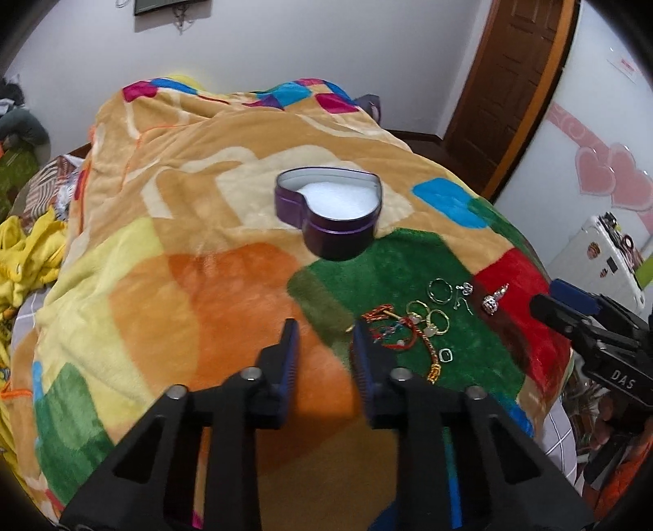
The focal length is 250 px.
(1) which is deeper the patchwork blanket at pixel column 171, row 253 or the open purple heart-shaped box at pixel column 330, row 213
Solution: open purple heart-shaped box
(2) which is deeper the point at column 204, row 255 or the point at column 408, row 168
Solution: point at column 408, row 168
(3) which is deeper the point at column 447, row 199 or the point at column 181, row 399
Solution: point at column 447, row 199
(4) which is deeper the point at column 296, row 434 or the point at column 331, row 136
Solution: point at column 331, row 136
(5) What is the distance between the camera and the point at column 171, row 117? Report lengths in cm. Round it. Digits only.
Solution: 39
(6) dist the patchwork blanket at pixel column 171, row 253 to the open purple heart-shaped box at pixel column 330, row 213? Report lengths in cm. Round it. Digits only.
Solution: 12
